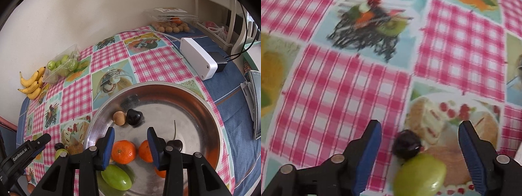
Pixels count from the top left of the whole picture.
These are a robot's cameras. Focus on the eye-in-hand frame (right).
- the depth at the dark cherry seen at (405,144)? No need to be exact.
- Roughly 15 cm.
